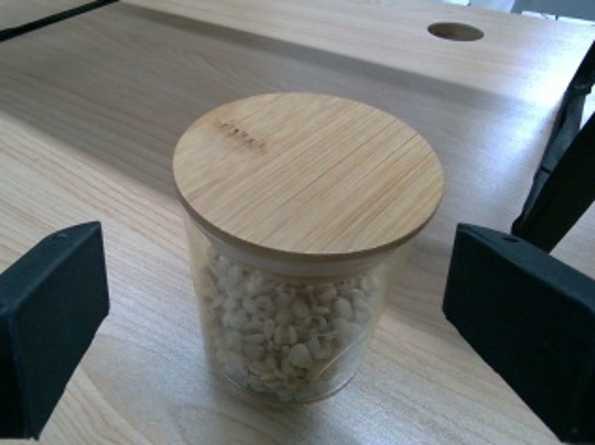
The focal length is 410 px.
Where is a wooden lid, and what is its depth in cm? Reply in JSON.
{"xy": [308, 175], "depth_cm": 9.9}
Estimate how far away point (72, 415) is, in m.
0.138
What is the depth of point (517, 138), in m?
0.255
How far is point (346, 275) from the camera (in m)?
0.089
